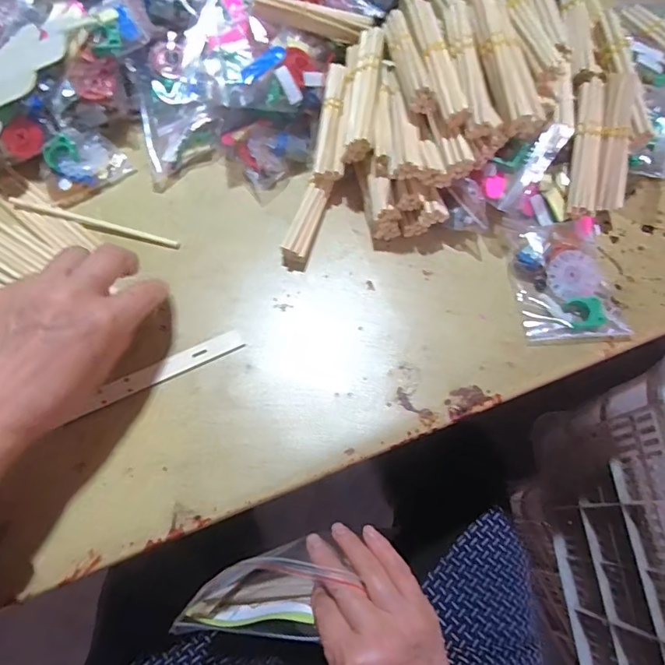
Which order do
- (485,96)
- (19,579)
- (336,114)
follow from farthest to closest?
(336,114) > (485,96) > (19,579)

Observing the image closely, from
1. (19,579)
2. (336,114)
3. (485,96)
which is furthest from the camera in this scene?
(336,114)

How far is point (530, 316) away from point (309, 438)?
0.645 feet

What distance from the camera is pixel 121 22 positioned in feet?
1.35

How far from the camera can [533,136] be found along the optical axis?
14.73 inches

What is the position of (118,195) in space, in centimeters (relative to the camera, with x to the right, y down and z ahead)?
(-18.7, -11.9, 42.1)

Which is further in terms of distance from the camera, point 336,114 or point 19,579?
point 336,114

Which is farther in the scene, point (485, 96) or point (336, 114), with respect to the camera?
point (336, 114)

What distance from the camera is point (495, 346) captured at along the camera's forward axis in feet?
1.22

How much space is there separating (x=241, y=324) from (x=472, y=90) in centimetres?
24.7

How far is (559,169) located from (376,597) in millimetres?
364

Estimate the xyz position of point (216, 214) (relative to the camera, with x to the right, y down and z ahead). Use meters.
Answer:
(-0.100, -0.102, 0.416)

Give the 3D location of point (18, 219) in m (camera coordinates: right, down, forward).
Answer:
(-0.265, -0.096, 0.407)

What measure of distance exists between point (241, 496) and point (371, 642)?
123 millimetres

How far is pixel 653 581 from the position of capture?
510mm

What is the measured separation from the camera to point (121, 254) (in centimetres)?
31.9

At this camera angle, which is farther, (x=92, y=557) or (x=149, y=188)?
(x=149, y=188)

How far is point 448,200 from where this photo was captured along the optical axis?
1.278 feet

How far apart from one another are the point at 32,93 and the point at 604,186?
1.578 ft

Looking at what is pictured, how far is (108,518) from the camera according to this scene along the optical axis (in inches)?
12.73

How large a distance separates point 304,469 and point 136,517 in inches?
4.58

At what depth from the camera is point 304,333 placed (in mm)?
375

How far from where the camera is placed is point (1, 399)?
26.3 centimetres
